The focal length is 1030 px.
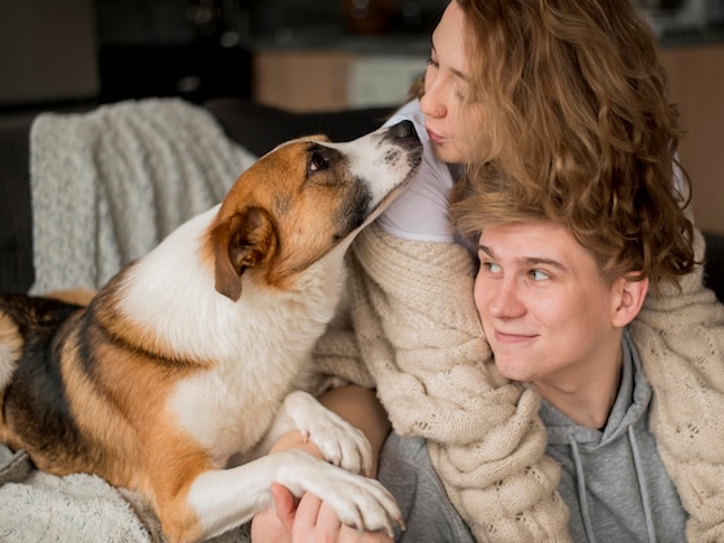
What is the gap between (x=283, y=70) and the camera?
5013 millimetres

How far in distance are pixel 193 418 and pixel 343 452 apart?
0.85 feet

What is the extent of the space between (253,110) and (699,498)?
147cm

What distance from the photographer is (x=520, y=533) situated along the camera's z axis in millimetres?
1650

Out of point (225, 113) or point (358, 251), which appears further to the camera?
point (225, 113)

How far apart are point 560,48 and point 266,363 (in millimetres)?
717

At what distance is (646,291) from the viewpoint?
5.81 ft

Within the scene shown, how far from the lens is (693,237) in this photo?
1.84 metres

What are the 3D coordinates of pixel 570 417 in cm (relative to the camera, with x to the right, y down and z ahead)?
(38, 27, 187)

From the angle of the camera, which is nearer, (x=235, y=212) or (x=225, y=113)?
(x=235, y=212)

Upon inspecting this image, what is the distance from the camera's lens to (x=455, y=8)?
169 cm

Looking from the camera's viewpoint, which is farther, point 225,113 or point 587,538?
point 225,113

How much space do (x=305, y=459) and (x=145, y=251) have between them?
96 cm

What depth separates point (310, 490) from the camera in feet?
4.96

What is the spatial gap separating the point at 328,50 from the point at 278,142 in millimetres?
2475

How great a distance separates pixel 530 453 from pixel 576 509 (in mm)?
207

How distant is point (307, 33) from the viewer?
219 inches

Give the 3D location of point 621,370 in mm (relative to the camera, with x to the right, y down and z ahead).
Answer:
(487, 185, 1917)

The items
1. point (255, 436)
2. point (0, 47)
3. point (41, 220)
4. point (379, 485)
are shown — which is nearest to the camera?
point (379, 485)

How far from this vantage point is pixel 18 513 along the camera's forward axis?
1.70 metres

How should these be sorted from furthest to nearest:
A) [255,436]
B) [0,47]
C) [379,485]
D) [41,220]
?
[0,47] → [41,220] → [255,436] → [379,485]

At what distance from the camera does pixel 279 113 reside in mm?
2640

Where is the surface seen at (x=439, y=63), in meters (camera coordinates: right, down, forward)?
(0.13, -0.35, 1.72)
